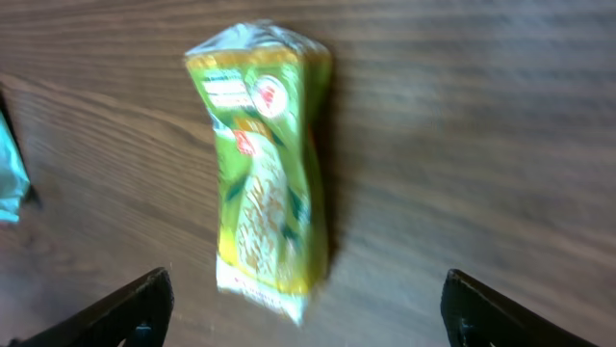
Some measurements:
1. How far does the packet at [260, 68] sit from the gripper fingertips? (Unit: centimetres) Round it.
About 7 cm.
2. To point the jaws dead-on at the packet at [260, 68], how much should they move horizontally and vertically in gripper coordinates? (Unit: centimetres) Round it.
Left 2 cm, up 6 cm.
